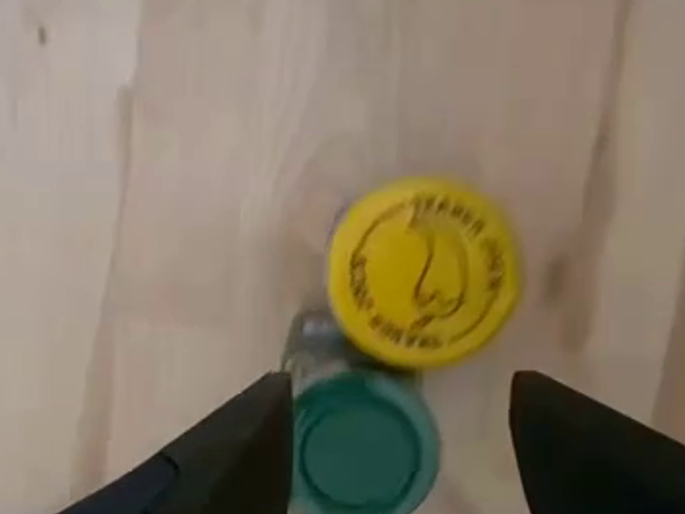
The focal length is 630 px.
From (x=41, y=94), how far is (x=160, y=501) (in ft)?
0.752

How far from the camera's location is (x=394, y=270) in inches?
5.96

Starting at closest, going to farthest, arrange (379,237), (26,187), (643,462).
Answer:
(643,462), (379,237), (26,187)

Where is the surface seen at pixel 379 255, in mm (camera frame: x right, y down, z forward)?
(9, 0, 151)

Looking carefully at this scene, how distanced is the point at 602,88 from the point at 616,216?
0.052m

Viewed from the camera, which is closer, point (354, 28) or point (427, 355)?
point (427, 355)

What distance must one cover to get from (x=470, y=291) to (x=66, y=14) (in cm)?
19.5

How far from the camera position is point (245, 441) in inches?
2.99

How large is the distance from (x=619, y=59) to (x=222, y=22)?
0.159 meters

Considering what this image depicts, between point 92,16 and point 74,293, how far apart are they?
10.9cm

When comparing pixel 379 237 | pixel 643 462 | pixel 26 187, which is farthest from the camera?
pixel 26 187

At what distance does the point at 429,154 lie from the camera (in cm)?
25.7

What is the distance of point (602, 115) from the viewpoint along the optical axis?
0.260 m

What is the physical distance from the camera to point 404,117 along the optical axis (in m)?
0.256

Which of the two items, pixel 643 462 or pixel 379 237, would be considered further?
pixel 379 237

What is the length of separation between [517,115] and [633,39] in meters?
0.055

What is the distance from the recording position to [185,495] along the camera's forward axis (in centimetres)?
6.2

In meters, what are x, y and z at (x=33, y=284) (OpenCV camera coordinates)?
(-0.125, 0.011, 0.254)

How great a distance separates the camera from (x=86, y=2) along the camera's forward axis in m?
0.247

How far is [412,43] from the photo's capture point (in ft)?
0.833

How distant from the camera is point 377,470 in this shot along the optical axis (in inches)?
6.06

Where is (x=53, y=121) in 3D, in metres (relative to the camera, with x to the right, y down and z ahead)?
(-0.114, -0.053, 0.249)

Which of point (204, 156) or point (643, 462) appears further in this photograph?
point (204, 156)
